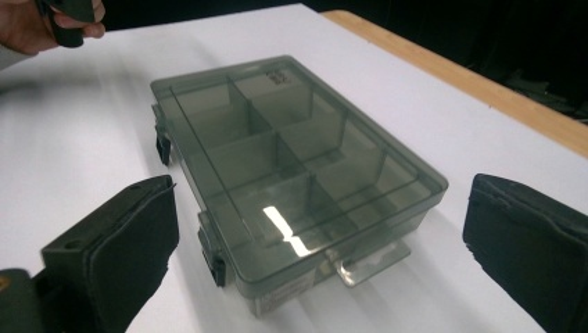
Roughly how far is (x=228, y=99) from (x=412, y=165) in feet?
0.57

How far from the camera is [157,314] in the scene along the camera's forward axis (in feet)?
0.54

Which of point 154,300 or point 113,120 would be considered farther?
point 113,120

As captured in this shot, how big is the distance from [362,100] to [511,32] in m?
1.42

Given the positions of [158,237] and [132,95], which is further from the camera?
[132,95]

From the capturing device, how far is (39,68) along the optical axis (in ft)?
1.18

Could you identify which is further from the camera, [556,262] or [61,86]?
[61,86]

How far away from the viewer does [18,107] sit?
302mm

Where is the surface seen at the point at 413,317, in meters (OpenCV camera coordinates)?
(0.068, 0.085, 0.169)

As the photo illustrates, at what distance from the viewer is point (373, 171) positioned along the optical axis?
196 millimetres

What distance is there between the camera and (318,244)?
0.483 ft

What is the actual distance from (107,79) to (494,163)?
1.350 ft

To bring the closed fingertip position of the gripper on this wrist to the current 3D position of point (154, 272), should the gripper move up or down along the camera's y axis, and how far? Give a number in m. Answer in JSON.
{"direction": "down", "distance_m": 0.019}

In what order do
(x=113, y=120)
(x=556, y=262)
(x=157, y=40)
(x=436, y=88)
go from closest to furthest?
(x=556, y=262), (x=113, y=120), (x=436, y=88), (x=157, y=40)

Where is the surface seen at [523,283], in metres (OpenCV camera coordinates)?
(0.055, 0.028, 0.072)

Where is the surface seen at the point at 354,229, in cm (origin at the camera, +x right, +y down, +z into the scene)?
(3.1, 3.3, 15.6)

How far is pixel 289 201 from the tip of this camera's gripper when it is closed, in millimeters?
60

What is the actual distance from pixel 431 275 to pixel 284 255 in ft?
0.34

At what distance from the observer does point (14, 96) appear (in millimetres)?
315

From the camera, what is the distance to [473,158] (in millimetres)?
266

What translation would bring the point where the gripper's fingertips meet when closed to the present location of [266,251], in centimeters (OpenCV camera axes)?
(-2.1, 3.4, 2.9)

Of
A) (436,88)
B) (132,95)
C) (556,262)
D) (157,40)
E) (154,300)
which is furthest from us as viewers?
(157,40)

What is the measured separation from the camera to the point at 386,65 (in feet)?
1.29

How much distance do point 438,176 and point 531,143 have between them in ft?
0.56

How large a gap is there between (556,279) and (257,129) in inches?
8.38

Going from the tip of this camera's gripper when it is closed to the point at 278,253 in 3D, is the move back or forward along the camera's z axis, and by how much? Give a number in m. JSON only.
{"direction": "forward", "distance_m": 0.029}

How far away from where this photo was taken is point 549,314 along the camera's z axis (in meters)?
0.07
